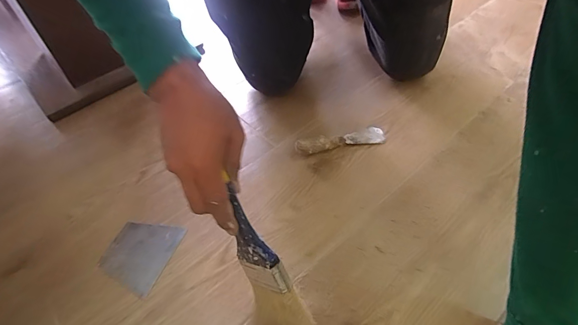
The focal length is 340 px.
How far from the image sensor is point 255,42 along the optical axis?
0.608 m

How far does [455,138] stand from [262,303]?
0.425m

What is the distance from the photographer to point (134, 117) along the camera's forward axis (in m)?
0.677

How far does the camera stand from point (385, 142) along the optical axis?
0.592 m

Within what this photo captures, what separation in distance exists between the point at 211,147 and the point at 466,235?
367 millimetres

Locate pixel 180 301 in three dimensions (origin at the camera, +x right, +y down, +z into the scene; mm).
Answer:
(-140, 179, 441)

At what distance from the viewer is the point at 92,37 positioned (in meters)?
0.682

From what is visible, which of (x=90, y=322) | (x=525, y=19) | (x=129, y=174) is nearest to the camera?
(x=90, y=322)

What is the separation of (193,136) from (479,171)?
447 millimetres

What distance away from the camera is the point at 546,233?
0.896 feet

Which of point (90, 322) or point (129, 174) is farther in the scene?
point (129, 174)

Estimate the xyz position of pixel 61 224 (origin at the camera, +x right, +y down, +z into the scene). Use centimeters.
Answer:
(-35.7, 9.7, 53.6)

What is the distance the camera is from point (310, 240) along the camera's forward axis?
0.485m

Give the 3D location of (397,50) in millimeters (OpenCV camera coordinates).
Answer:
(194, -201, 613)

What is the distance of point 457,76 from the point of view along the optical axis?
71.3cm

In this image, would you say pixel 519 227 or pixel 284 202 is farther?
pixel 284 202

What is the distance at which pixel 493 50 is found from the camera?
749mm

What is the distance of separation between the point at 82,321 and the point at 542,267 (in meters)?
0.511

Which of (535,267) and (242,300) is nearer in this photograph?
(535,267)

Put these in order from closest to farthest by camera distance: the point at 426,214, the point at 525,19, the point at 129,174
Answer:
1. the point at 426,214
2. the point at 129,174
3. the point at 525,19

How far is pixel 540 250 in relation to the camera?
0.281m

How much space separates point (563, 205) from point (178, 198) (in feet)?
1.585

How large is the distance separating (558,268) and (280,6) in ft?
1.723
